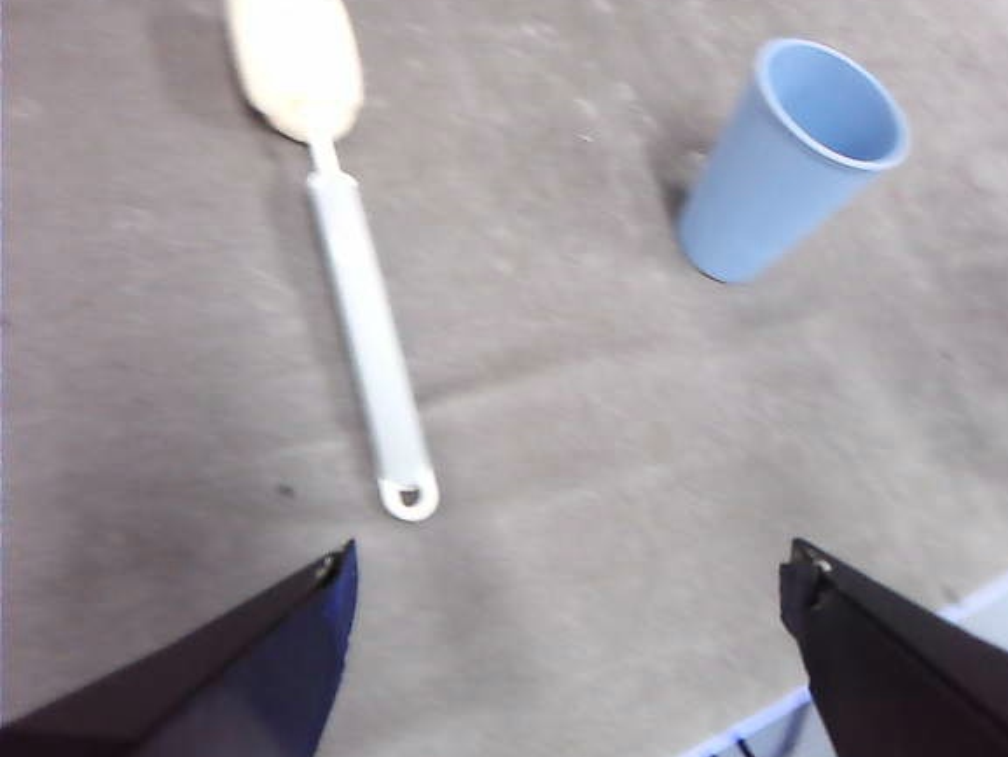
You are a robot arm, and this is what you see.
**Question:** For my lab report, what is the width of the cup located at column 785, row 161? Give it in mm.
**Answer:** Probably around 72 mm.

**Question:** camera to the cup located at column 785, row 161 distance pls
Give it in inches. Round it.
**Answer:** The depth is 14 in.

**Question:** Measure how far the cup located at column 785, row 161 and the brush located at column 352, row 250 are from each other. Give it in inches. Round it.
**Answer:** approx 8 in

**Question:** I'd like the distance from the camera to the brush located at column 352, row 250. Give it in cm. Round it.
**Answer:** The brush located at column 352, row 250 sits about 35 cm away.

